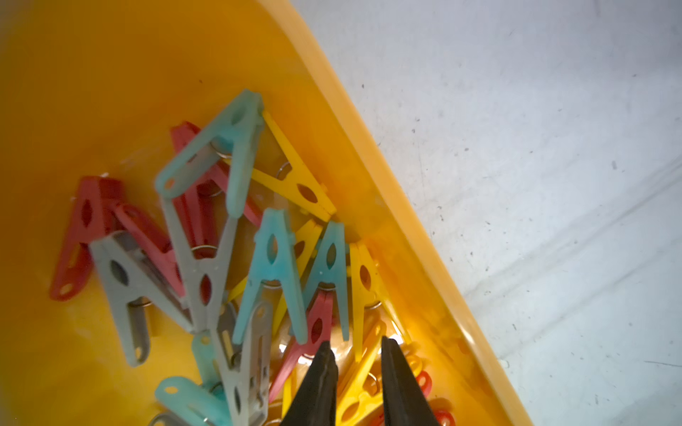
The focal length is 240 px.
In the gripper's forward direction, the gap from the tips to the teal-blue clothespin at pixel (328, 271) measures 3.2 centimetres.
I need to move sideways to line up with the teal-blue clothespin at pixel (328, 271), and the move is 1.1 centimetres left.
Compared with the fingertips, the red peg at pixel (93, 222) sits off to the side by 11.4 centimetres left.
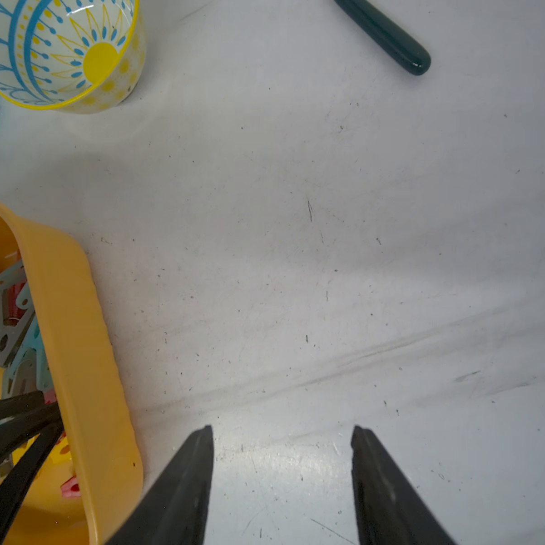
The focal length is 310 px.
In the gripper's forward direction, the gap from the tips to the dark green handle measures 18.3 centimetres.
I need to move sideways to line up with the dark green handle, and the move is 8.0 centimetres right.
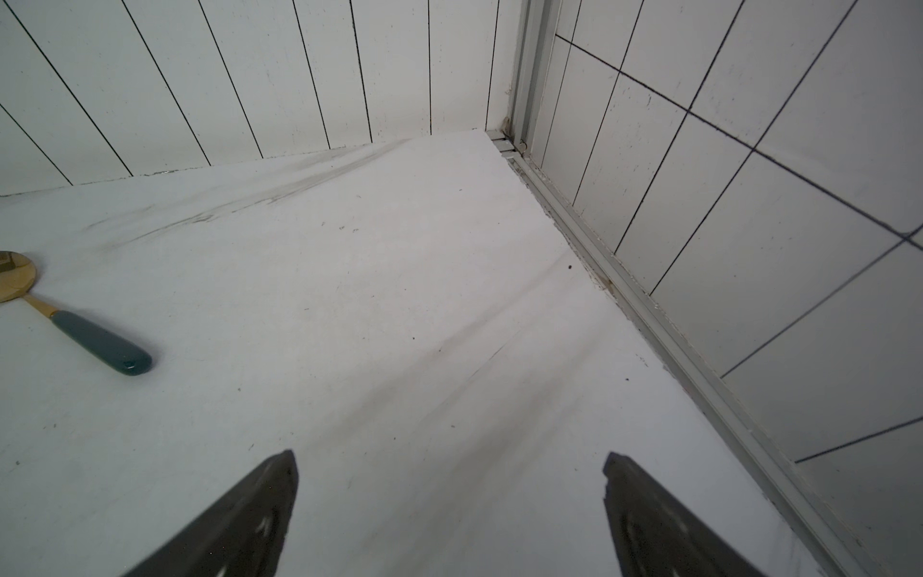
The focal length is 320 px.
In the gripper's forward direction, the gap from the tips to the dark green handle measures 9.5 centimetres.
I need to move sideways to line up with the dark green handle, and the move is 20.5 centimetres left.
